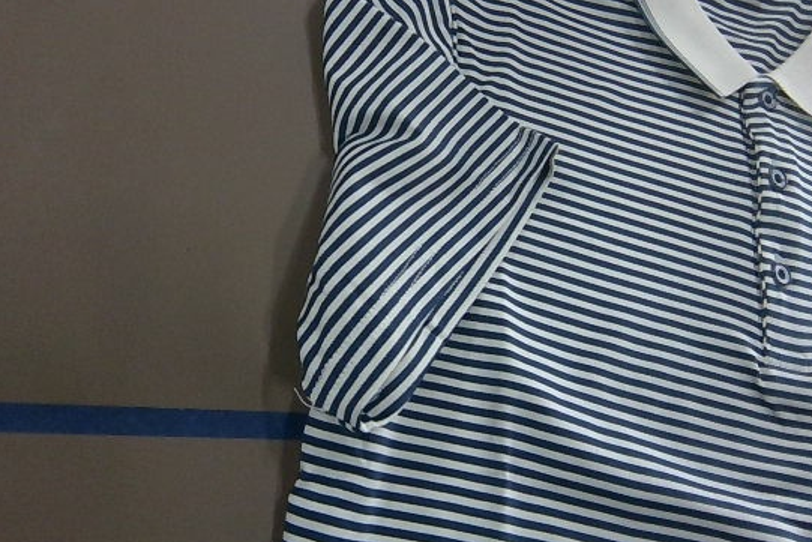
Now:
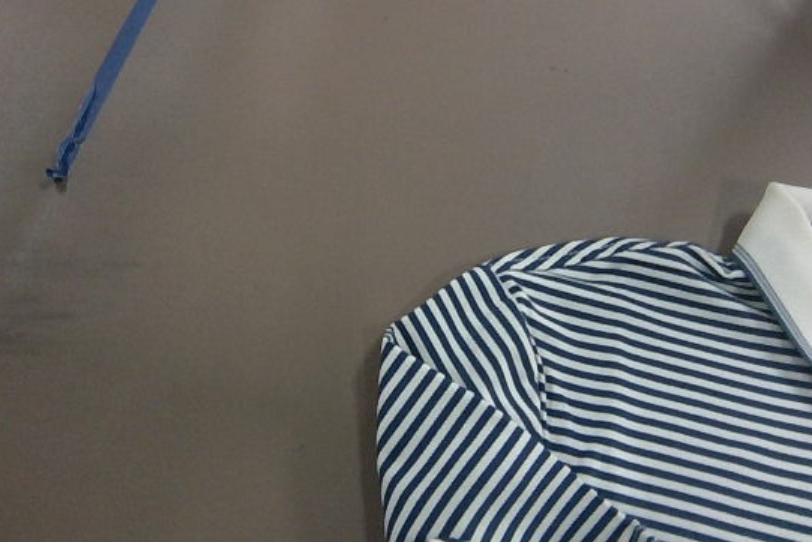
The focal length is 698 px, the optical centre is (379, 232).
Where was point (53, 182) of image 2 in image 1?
out of view
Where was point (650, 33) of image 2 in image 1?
out of view
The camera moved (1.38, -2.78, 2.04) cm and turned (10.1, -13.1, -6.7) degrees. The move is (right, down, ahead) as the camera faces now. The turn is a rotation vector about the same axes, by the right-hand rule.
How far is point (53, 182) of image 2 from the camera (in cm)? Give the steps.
Same point in image 1: out of view, so can't triangulate
Depth by eye ≈ 30.3 cm
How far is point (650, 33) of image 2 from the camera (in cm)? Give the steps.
Same point in image 1: out of view, so can't triangulate
Depth by eye ≈ 37.7 cm
